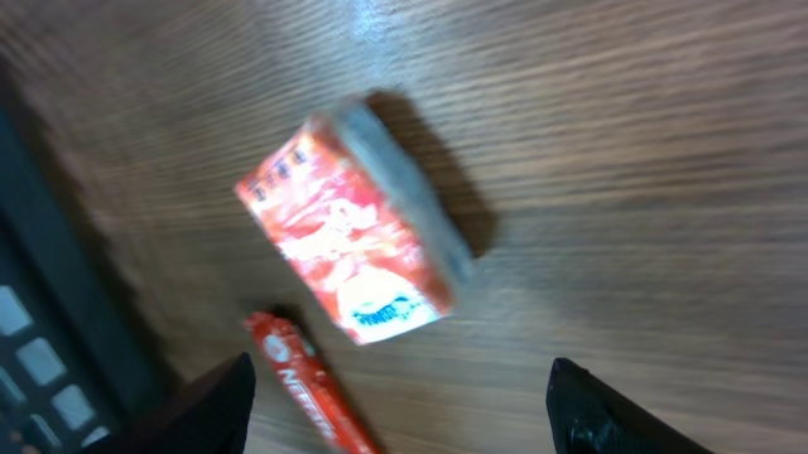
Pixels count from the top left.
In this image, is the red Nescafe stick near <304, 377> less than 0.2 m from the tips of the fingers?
Yep.
